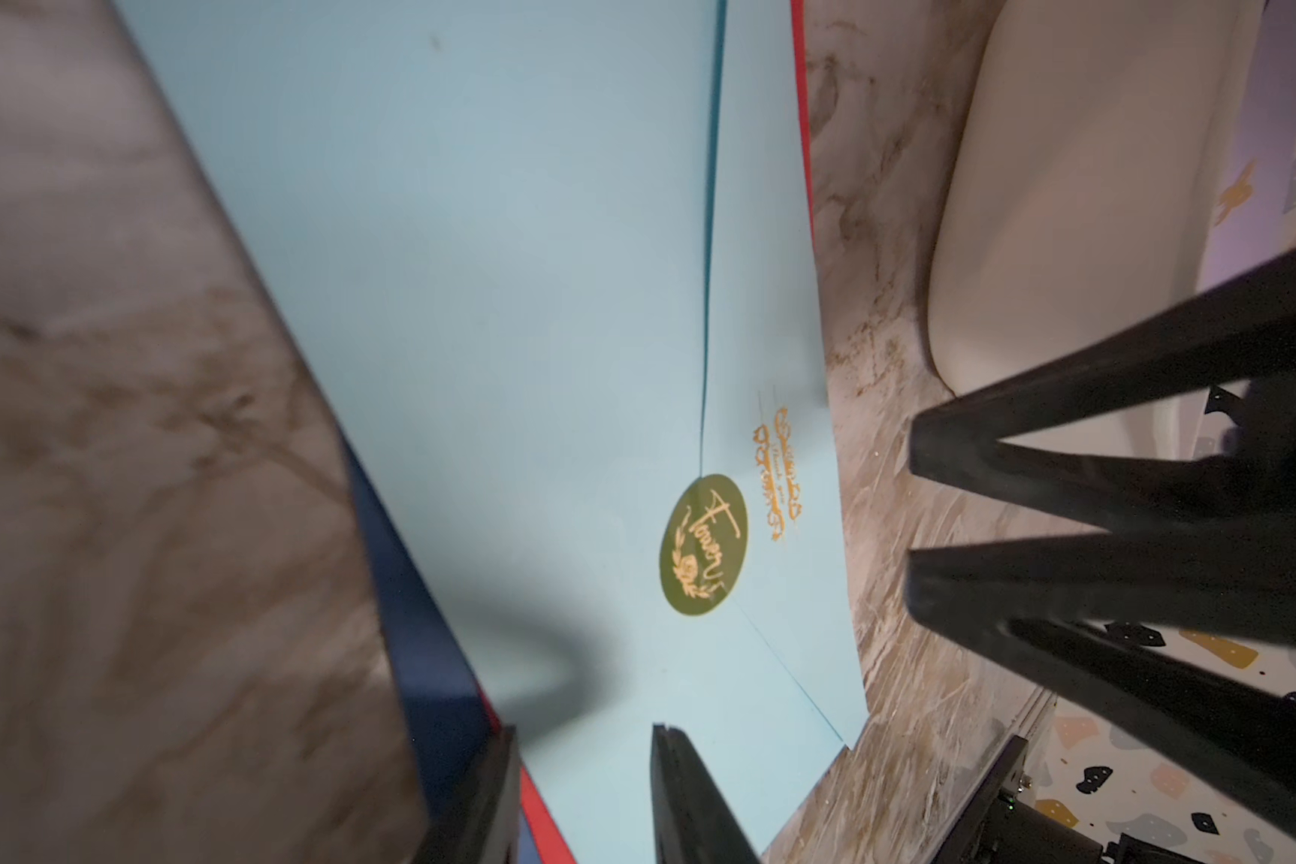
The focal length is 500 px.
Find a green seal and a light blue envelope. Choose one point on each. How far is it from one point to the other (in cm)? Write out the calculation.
Green seal: at (703, 542), depth ≈ 12.1 cm
Light blue envelope: at (483, 208), depth ≈ 7.4 cm
Offset across the image ≈ 6.8 cm
Depth offset = 12.1 - 7.4 = 4.7 cm
Total distance = sqrt(offset across the image^2 + depth offset^2) = sqrt(6.8^2 + 4.7^2) = 8.3 cm
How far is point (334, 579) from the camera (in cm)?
7.4
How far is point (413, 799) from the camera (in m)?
0.09
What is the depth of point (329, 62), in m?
0.06
